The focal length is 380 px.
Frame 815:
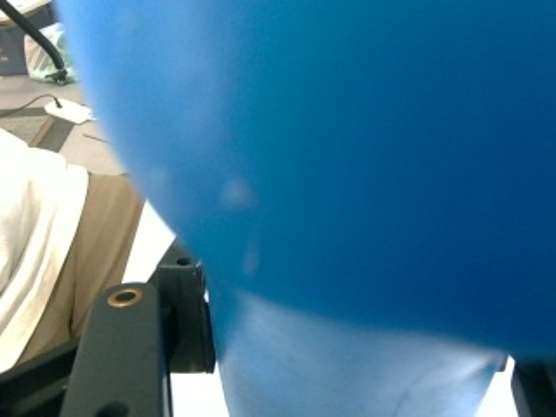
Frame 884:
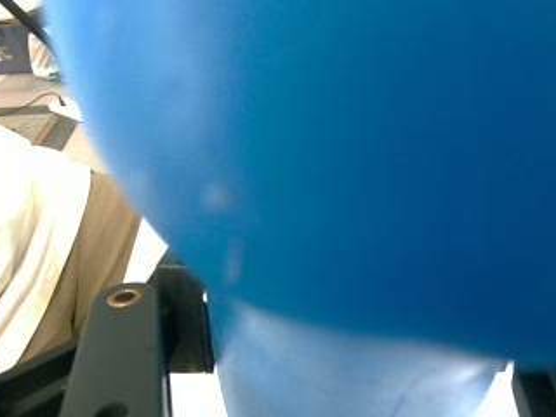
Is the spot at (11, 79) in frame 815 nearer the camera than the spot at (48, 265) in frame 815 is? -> no
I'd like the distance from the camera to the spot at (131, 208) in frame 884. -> It's 35 centimeters away.
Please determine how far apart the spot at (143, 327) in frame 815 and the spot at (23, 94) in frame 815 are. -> About 197 centimeters, straight-line.
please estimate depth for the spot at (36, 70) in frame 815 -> It's roughly 170 centimeters from the lens.
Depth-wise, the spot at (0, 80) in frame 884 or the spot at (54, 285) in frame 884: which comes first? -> I'd say the spot at (54, 285) in frame 884.
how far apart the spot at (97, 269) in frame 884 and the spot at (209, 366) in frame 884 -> It's about 27 centimeters.
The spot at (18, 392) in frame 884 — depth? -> Estimated at 7 centimeters.
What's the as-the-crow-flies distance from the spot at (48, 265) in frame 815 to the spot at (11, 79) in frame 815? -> Estimated: 193 centimeters.
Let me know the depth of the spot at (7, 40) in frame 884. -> Approximately 168 centimeters.
